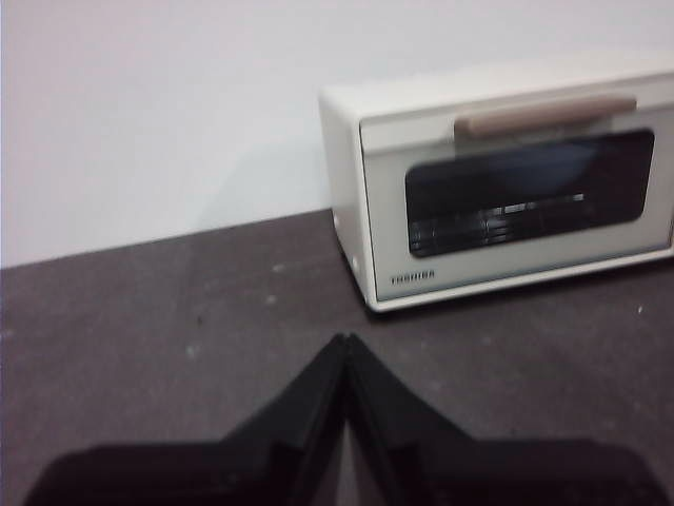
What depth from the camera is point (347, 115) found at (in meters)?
0.375

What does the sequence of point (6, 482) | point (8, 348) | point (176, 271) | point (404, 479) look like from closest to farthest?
point (404, 479) < point (6, 482) < point (8, 348) < point (176, 271)

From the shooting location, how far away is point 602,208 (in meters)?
0.433

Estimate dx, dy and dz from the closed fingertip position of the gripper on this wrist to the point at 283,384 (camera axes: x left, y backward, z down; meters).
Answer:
(0.051, -0.269, 0.078)

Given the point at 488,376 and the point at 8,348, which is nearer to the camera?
the point at 488,376

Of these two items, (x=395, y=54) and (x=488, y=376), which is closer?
(x=488, y=376)

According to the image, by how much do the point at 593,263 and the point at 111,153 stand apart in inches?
24.53

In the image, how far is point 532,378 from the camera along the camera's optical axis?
0.367 m

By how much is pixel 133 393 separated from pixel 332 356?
1.151 ft

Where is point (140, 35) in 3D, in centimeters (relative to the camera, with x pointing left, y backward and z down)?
(26.7, -62.8, -28.5)

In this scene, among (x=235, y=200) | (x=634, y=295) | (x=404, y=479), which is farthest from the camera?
(x=235, y=200)

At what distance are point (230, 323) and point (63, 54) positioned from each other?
0.430 m

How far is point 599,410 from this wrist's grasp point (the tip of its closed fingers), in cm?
28.2

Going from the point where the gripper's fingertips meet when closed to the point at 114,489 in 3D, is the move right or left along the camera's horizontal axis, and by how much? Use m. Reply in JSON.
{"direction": "left", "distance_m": 0.026}

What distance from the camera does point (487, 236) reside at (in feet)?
1.393

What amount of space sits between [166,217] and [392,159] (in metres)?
0.465

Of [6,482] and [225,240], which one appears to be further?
[225,240]

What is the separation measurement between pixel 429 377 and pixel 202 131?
0.495 m

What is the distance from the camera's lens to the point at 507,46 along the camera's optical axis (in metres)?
0.732

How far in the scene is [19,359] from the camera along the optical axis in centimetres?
46.9

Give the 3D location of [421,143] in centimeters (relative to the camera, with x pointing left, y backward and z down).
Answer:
(-6.0, -37.5, -8.6)

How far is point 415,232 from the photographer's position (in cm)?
40.9

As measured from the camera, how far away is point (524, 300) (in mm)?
464

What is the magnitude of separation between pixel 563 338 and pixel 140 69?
607 millimetres

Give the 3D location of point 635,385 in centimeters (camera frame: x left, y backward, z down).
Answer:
(-21.1, -35.0, 9.6)

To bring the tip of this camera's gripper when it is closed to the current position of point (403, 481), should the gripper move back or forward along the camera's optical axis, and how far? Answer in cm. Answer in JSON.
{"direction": "back", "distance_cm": 6.1}

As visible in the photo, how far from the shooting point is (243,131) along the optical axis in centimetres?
70.2
